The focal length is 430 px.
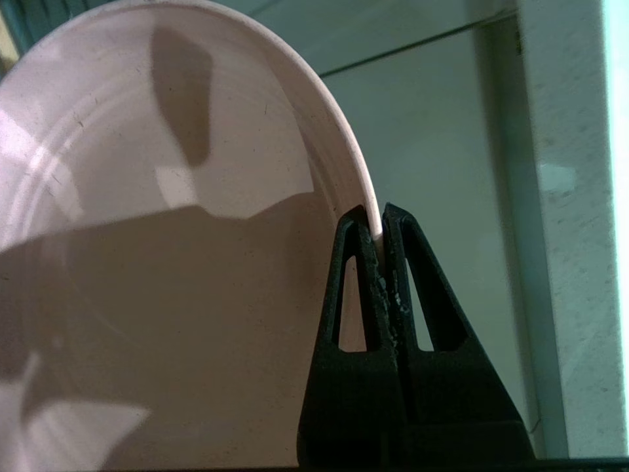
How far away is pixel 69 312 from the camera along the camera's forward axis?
21.3 centimetres

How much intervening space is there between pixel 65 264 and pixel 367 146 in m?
0.22

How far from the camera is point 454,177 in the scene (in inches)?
11.75

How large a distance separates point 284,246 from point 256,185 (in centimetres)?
2.8

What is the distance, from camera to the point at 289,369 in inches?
7.12

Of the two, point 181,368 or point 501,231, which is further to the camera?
point 501,231

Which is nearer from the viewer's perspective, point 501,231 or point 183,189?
point 183,189

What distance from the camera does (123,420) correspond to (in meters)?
0.20

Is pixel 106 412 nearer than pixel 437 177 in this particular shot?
Yes

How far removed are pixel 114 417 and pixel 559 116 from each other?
269mm

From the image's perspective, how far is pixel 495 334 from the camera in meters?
0.32

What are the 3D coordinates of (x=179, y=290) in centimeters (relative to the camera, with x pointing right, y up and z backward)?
(-6.1, -2.5, -19.9)

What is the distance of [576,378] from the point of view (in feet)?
0.88

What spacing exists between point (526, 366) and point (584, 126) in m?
0.19

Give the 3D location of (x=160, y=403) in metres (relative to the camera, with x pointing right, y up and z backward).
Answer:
(-0.071, -0.077, -0.200)

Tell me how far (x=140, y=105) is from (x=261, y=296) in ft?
0.32

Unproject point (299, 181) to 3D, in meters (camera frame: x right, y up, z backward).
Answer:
(-0.006, 0.022, -0.171)

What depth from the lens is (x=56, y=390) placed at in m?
0.21

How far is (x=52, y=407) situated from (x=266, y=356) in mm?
104

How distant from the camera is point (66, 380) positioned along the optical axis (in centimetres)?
20.7

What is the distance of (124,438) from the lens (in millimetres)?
197
